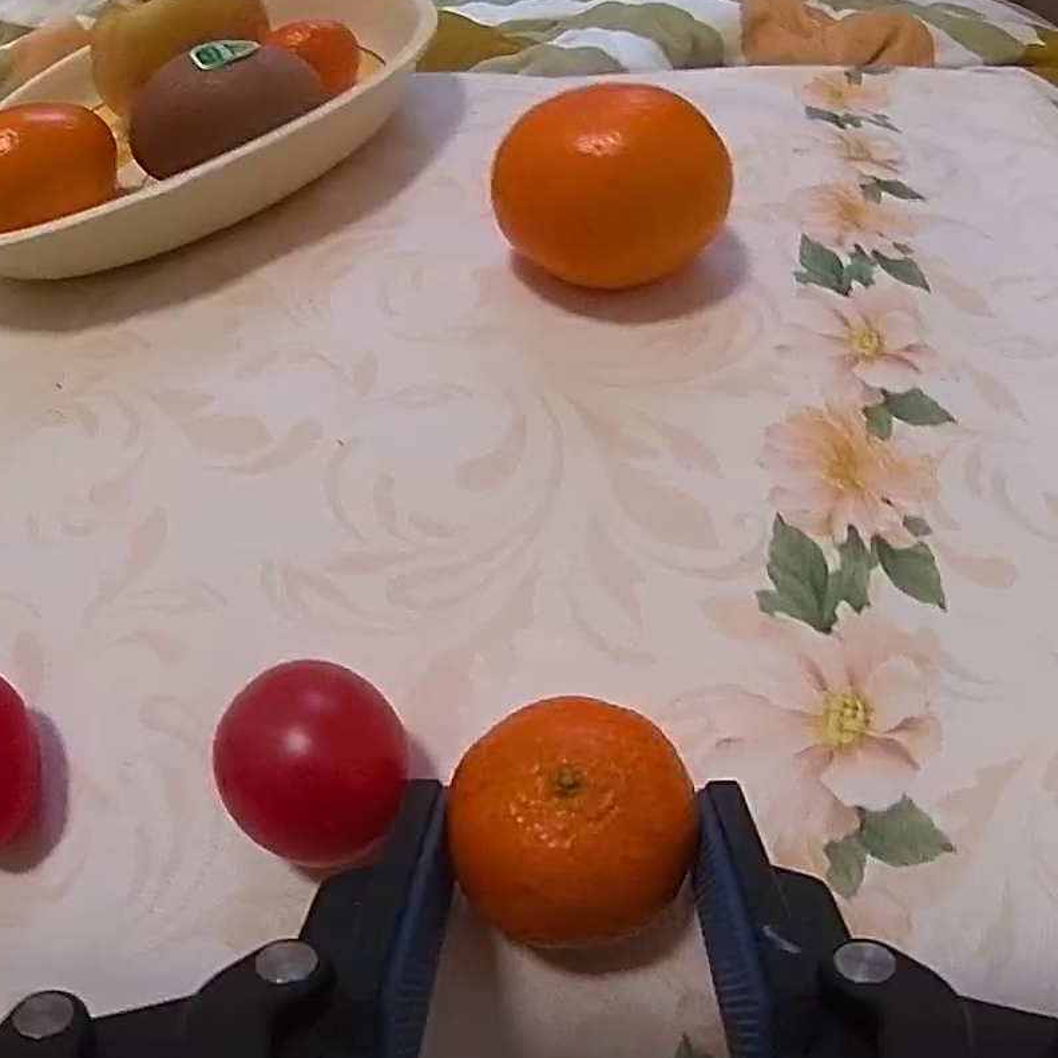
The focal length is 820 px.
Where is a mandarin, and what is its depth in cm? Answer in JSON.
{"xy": [569, 807], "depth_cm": 10.2}
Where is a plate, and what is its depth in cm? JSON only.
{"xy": [391, 16], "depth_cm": 25.2}
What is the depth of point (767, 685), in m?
0.143
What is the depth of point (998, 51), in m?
0.659
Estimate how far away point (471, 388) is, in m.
0.180
